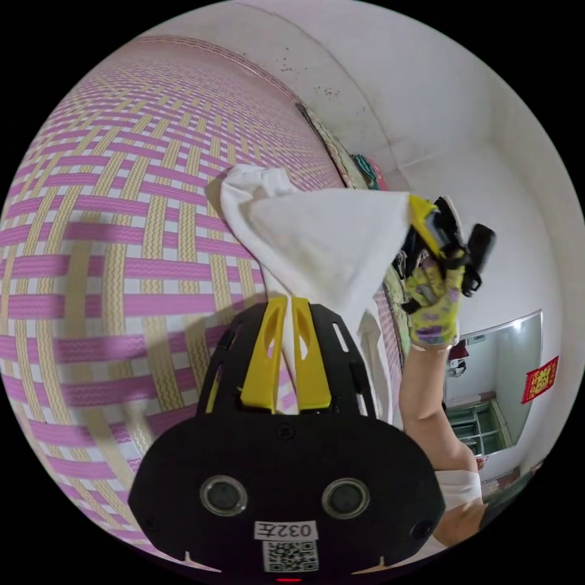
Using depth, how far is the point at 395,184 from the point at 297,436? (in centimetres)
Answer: 252.0 centimeters
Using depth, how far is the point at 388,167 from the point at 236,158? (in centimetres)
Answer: 237.0 centimeters
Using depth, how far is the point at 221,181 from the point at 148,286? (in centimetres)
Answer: 14.6 centimeters
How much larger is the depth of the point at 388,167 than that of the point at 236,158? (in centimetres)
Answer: 138.5 centimeters
